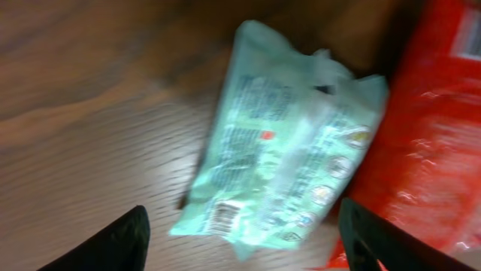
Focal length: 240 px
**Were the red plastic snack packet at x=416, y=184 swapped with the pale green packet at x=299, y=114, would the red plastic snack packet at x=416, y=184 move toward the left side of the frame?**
yes

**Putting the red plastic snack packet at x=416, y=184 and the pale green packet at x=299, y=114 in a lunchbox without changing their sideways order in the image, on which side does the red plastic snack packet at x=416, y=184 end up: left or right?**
right

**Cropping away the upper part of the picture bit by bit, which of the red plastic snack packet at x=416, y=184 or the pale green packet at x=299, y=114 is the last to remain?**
the red plastic snack packet

